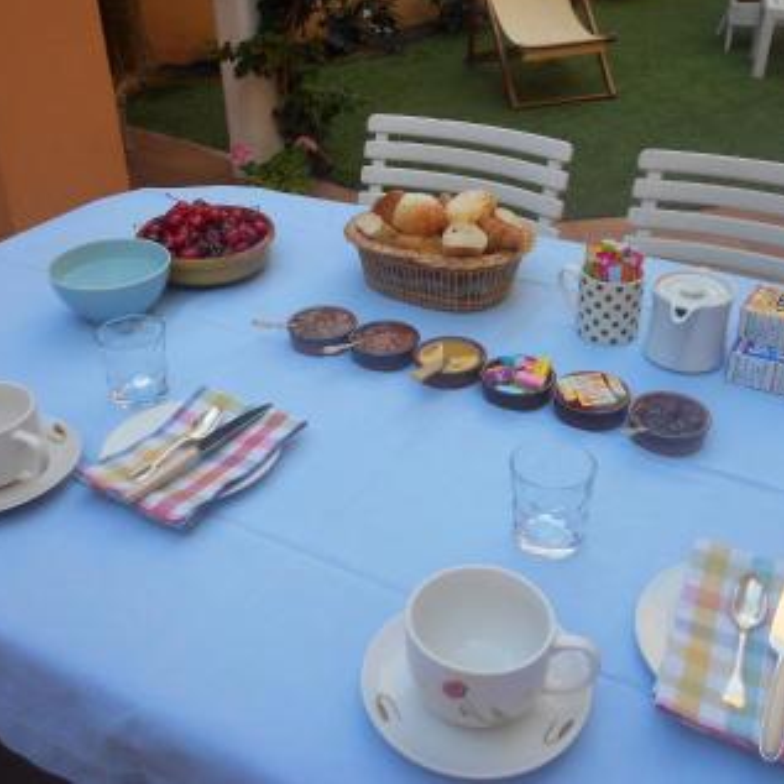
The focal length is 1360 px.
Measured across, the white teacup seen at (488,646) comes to 148 millimeters.
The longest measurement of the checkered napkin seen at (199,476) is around 189 millimeters.
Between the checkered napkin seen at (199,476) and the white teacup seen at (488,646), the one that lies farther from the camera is the checkered napkin.
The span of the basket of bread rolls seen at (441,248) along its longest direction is 198 millimeters.
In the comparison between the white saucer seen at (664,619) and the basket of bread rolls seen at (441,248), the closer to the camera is the white saucer.
